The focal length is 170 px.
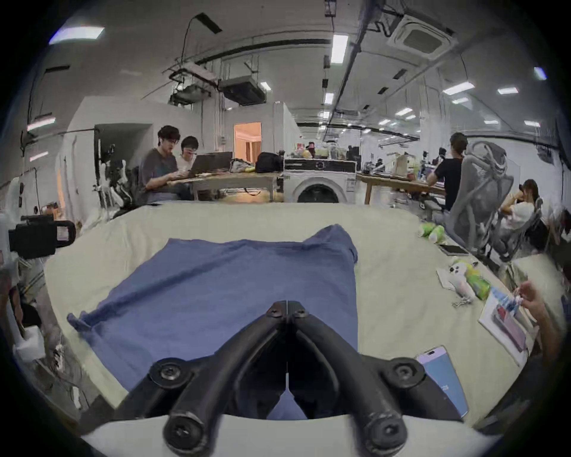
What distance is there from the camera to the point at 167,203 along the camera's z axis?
3.591ft

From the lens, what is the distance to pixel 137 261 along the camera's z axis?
38.0cm

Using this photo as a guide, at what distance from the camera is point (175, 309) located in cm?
25.6

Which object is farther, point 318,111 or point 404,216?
point 318,111

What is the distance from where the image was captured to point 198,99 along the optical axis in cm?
432.0

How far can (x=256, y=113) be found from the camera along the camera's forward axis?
522.3 centimetres

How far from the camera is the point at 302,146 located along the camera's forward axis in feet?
5.107

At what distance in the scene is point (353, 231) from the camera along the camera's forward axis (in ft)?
2.026

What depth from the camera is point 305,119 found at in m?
6.746

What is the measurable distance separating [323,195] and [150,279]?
4.268ft

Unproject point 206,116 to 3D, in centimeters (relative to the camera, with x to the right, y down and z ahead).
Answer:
(-287.0, -407.6, 481.4)

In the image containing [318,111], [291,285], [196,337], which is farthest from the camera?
[318,111]

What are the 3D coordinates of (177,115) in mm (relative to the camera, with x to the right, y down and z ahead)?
(-3539, -3714, 3969)

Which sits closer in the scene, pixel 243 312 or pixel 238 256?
pixel 243 312

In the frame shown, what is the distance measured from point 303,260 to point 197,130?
6736 mm

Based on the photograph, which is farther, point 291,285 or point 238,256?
point 238,256

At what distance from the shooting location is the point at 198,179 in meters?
1.165

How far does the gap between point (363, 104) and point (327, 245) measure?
28.954 ft

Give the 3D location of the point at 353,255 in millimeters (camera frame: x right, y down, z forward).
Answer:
(174, 69, 409)

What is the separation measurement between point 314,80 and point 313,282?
8213 millimetres

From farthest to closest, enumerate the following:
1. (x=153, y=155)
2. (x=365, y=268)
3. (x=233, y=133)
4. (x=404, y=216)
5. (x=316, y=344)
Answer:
(x=233, y=133), (x=153, y=155), (x=404, y=216), (x=365, y=268), (x=316, y=344)

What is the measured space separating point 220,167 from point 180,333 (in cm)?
155.7

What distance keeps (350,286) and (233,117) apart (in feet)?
22.701
